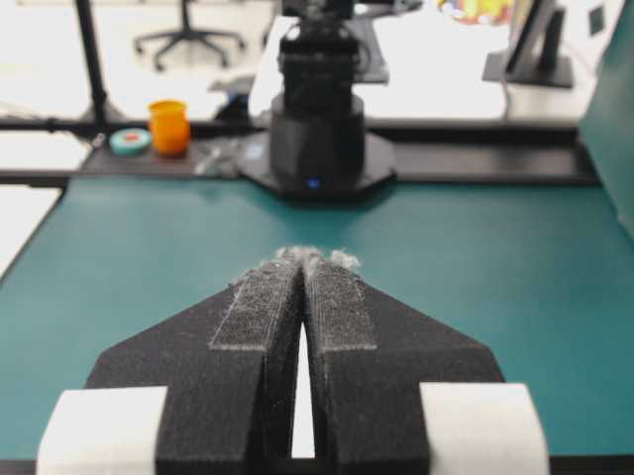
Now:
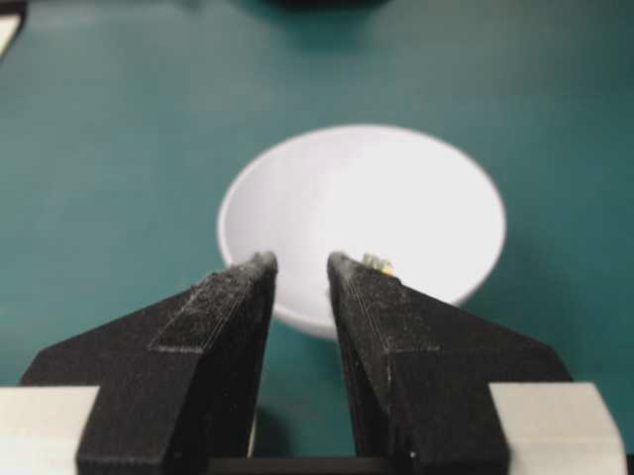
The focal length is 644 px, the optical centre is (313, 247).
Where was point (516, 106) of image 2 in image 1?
[476, 307]
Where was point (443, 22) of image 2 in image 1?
[419, 229]
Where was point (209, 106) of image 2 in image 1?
[217, 283]
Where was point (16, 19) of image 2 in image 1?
[57, 192]
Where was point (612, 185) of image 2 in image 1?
[553, 383]
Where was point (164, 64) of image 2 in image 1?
[181, 243]
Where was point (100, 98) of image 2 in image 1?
[123, 267]
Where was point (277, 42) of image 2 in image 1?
[279, 232]
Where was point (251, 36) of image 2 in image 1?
[257, 225]
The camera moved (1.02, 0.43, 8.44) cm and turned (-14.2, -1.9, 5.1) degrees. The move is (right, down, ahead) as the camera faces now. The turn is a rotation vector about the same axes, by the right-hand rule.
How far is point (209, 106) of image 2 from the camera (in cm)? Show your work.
Match in image 1: (217, 283)
Lens distortion: small
With the camera's turn undone = (217, 283) rotated by (14.2, 1.9, -5.1) degrees = (234, 130)
Disparity in x = 234 − 209 = 25 px
Pixels from centre = 234 − 313 = -79 px
Depth = (focal length × move right − pixels from centre × move ahead) / disparity = (644 × 1.02 − (-79) × 8.44) / 25 = (656.88 − (-666.76)) / 25 = 1323.64 / 25 = 52.9 cm
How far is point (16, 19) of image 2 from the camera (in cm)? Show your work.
Match in image 1: (57, 192)
Lens distortion: small
With the camera's turn undone = (57, 192) rotated by (14.2, 1.9, -5.1) degrees = (58, 50)
Disparity in x = 58 − 16 = 42 px
Pixels from centre = 58 − 313 = -255 px
Depth = (focal length × move right − pixels from centre × move ahead) / disparity = (644 × 1.02 − (-255) × 8.44) / 42 = (656.88 − (-2152.2)) / 42 = 2809.08 / 42 = 66.9 cm
